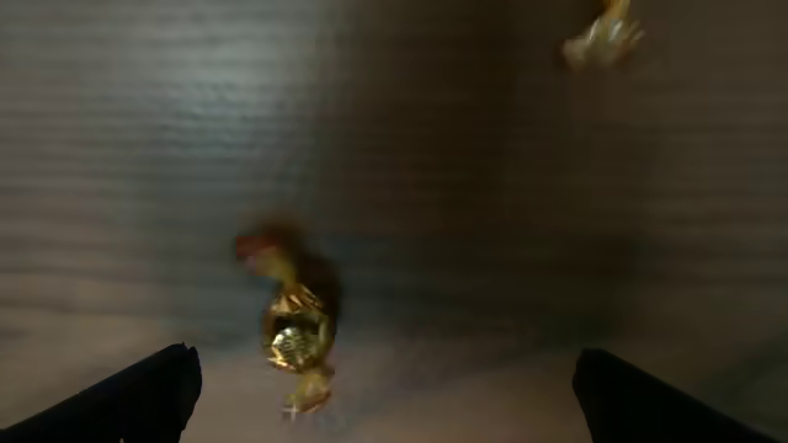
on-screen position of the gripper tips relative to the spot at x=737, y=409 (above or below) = above
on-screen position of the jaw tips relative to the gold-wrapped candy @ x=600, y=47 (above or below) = below
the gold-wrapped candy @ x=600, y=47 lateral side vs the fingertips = right
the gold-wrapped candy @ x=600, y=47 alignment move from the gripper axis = 52 millimeters to the right, then 66 millimeters up
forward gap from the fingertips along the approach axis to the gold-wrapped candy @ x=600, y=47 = 38 millimeters
